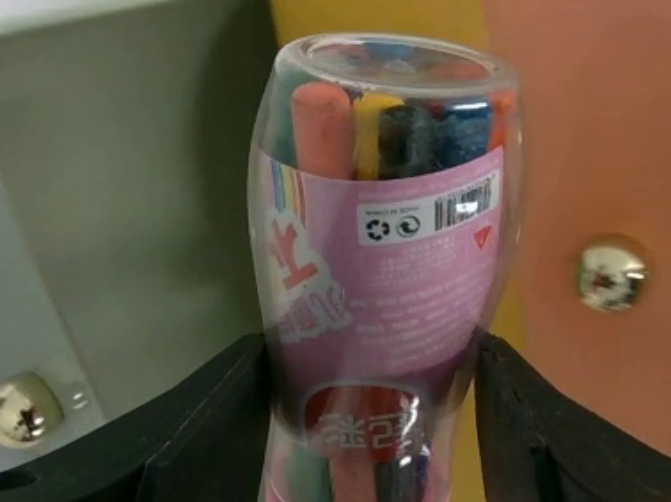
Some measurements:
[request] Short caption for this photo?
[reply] Gripper with a container of colorful sticks
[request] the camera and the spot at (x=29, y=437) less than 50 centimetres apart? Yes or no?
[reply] Yes.
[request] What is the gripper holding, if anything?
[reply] It is holding a clear container of colorful sticks with a pink label.
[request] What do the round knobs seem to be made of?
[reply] Shiny metal
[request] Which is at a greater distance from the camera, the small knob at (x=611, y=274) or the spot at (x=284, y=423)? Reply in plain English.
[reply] That's the small knob at (x=611, y=274).
